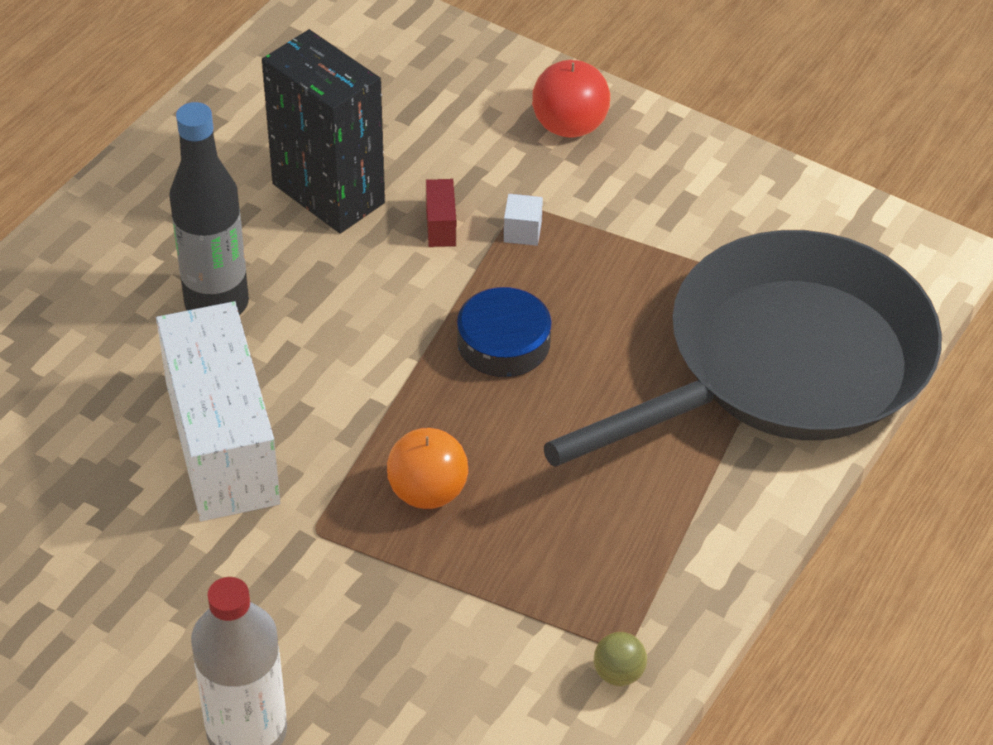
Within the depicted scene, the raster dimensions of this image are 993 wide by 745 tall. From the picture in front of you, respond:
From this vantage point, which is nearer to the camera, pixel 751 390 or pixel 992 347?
pixel 751 390

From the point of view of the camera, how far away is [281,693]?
165.0cm

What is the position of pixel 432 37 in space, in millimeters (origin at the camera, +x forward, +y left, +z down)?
(2243, 67, -348)

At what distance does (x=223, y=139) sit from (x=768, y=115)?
141.2 centimetres

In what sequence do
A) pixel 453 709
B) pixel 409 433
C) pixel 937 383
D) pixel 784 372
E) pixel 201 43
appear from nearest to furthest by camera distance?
pixel 453 709
pixel 409 433
pixel 784 372
pixel 937 383
pixel 201 43

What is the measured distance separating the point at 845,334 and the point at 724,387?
0.434 feet

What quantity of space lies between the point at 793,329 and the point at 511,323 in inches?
10.30

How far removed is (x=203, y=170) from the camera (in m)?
1.850

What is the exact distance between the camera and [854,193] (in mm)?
2101

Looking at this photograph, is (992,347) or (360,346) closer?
(360,346)

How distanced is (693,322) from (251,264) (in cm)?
41.9

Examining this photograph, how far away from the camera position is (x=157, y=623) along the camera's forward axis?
176.1cm

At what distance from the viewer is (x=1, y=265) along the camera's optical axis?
6.629 feet

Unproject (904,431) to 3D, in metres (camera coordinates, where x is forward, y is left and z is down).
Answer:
(2.943, -0.557, 0.081)

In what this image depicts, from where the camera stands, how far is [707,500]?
1852mm

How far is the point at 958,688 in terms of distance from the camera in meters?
2.675

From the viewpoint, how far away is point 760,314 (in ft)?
6.519
